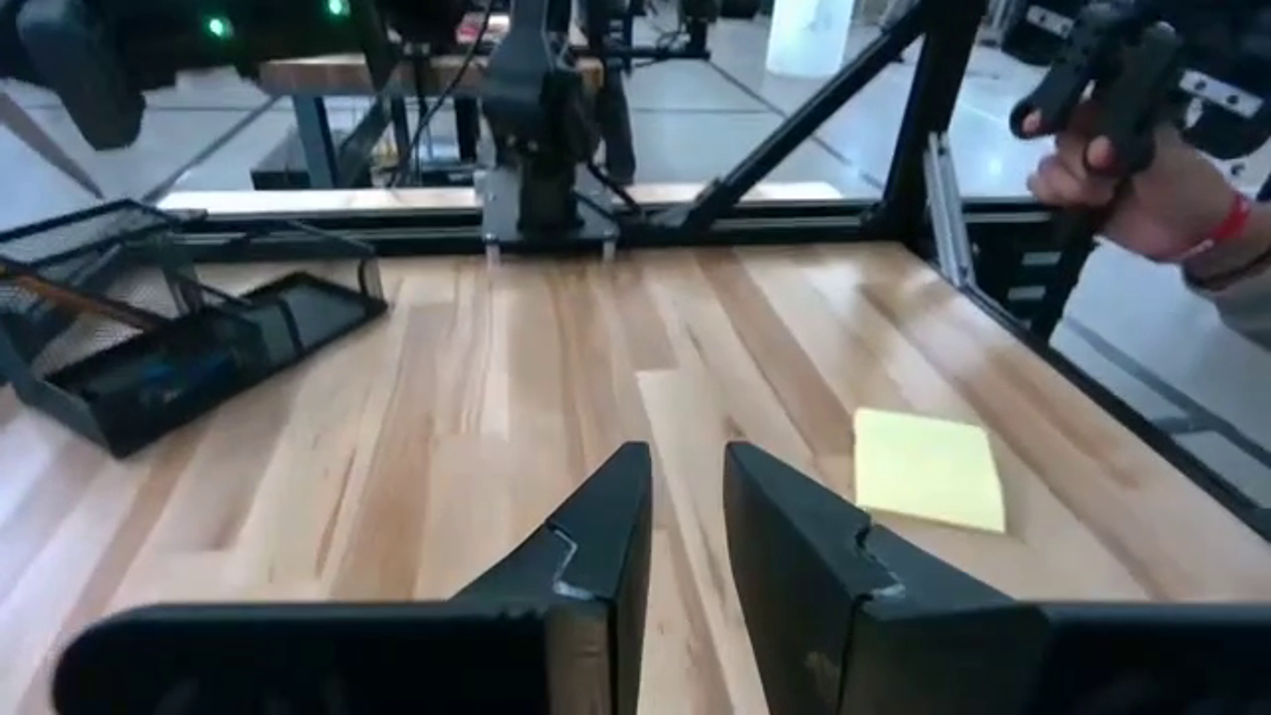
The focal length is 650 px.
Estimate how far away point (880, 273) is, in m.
0.611
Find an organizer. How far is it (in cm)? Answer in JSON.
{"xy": [140, 340], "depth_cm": 40.3}
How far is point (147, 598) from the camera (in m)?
0.289
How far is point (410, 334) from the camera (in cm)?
48.6
